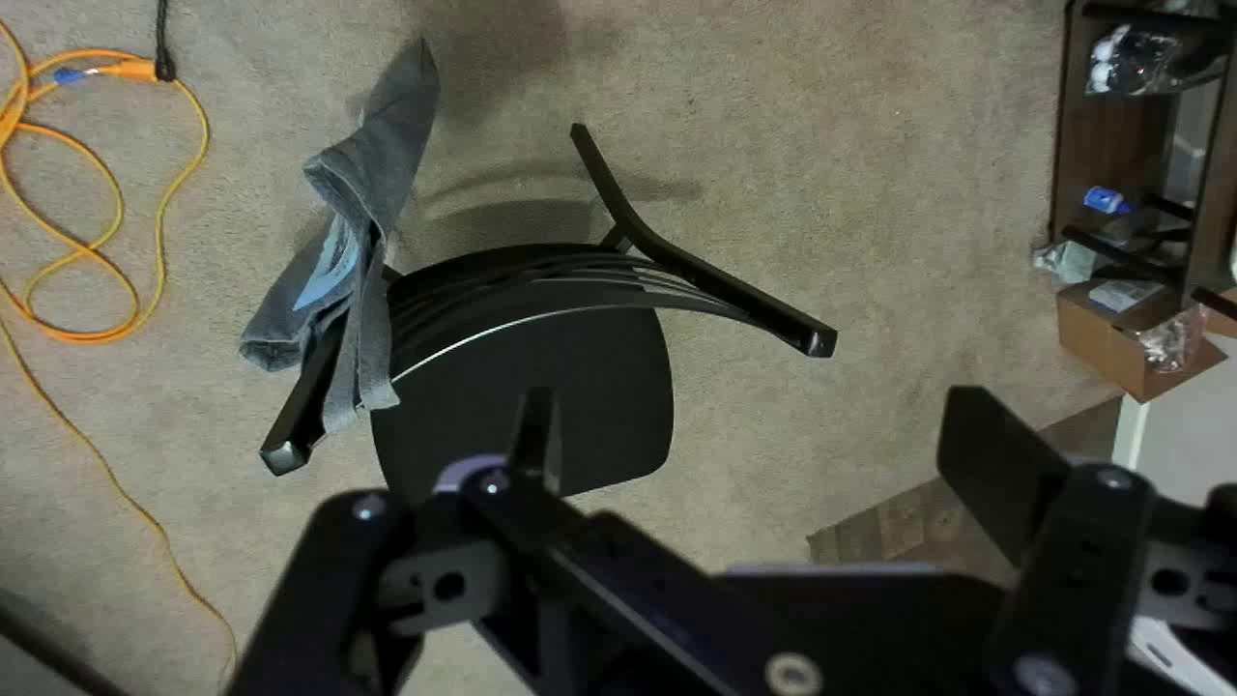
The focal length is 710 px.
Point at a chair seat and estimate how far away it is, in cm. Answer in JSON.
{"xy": [590, 354], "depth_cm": 103.7}
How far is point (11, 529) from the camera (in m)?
1.428
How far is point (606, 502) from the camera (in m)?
1.860
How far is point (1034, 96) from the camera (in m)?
1.595
